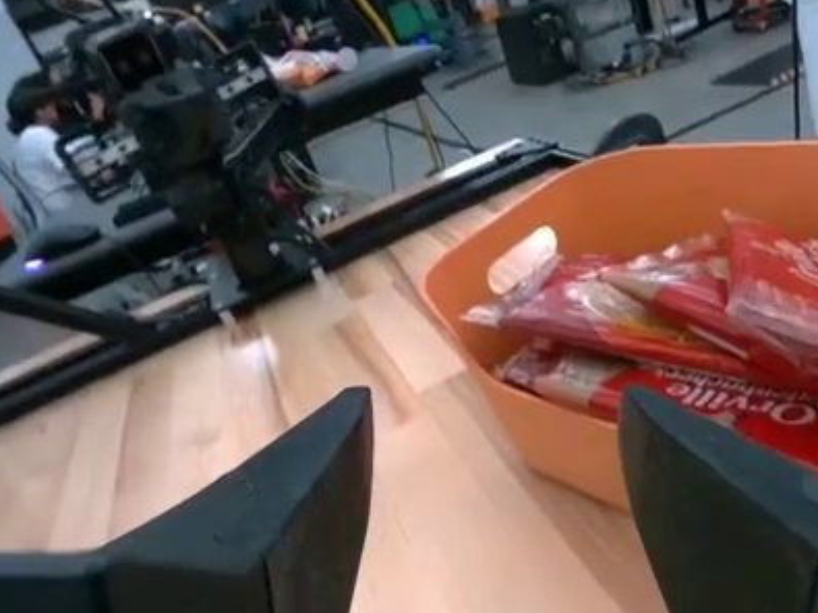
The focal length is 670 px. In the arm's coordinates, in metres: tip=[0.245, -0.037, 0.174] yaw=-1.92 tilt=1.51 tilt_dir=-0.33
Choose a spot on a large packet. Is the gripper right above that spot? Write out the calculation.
Large packet: pixel (814, 429)
Going straight down, the gripper lands: below the image
Error right in the image ≈ 0.090 m
Error up in the image ≈ 0.106 m
Image right, in the arm's axes = (cos(yaw), sin(yaw)) = (cos(-1.92), sin(-1.92)) = (-0.342, -0.940)
Image up, in the arm's axes = (-sin(yaw), cos(yaw)) = (0.940, -0.342)
Move = error right * image right + error up * image up = 0.090 * (-0.342, -0.940) + 0.106 * (0.940, -0.342) = (0.069, -0.121) m
Goal = tip + move = (0.245, -0.037) + (0.069, -0.121) = (0.314, -0.158) m
Distance to move = sqrt(0.069^2 + (-0.121)^2) = 0.139 m
Lined up (within 0.02 m)? 0.139 >= 0.02, so no
